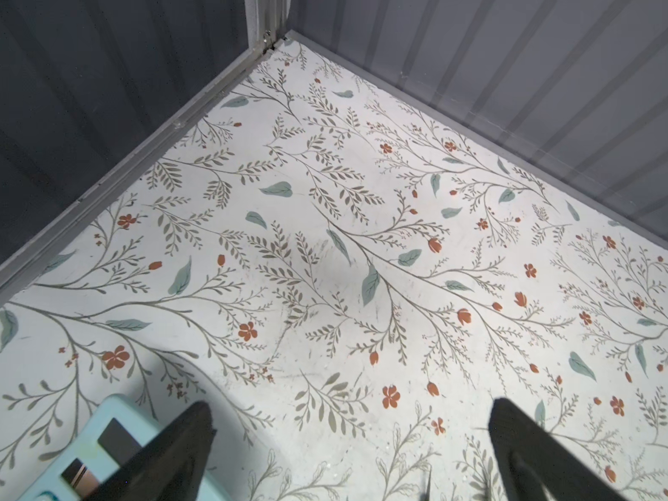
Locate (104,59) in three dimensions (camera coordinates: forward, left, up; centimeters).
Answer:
(25.6, 19.6, 15.3)

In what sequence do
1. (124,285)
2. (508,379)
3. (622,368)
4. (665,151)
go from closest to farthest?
1. (124,285)
2. (508,379)
3. (622,368)
4. (665,151)

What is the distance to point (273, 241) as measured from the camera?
0.270m

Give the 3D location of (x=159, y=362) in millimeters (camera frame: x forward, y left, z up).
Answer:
(217, 128, -77)

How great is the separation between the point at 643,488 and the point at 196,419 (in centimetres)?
38.0

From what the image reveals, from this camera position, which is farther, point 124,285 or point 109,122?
point 109,122

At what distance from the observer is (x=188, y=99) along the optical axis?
1.178 ft

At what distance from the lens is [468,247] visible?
309 millimetres

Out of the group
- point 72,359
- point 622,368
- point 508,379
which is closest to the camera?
point 72,359

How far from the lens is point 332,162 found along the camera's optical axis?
321mm

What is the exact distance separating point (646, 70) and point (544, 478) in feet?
1.407

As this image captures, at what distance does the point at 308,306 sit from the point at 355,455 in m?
0.112

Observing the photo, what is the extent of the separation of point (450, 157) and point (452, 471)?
0.312m

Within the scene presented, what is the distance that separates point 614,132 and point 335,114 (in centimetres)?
35.1

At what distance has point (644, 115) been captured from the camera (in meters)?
0.314

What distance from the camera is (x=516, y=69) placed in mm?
343

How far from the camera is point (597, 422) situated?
25.4cm

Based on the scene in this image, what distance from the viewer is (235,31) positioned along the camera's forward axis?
38.9 centimetres

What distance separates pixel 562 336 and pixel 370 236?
0.222 metres

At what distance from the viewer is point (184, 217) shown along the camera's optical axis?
264mm

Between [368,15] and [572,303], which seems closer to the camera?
[572,303]

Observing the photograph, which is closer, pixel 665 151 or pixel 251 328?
pixel 251 328

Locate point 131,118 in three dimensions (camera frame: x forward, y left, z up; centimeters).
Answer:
(30.5, 20.8, 12.7)
